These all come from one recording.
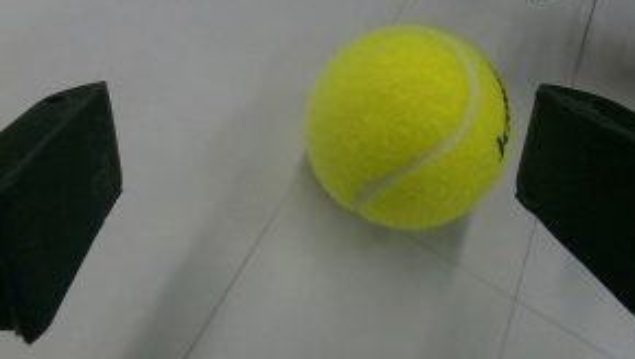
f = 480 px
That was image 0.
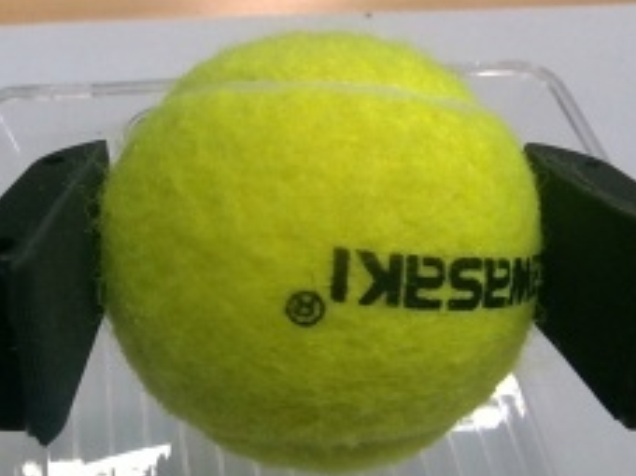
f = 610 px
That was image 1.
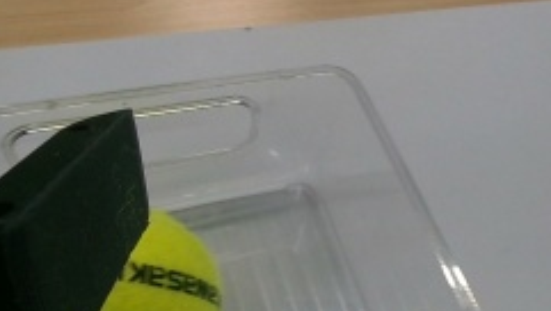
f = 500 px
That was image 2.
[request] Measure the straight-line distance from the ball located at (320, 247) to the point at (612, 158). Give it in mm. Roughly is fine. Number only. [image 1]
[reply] 237
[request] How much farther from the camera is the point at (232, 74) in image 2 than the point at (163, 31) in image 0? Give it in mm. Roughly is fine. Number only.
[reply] 95
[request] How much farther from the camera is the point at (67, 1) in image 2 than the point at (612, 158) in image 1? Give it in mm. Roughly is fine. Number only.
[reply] 70
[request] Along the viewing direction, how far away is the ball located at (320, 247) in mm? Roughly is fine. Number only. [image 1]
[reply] 80
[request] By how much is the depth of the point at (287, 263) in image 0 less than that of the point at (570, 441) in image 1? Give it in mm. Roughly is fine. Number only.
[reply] 33
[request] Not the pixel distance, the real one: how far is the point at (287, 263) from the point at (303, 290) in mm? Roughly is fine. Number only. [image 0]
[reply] 10
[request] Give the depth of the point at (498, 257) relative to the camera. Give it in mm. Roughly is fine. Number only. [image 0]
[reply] 190
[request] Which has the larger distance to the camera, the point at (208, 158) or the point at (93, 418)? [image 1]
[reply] point at (93, 418)
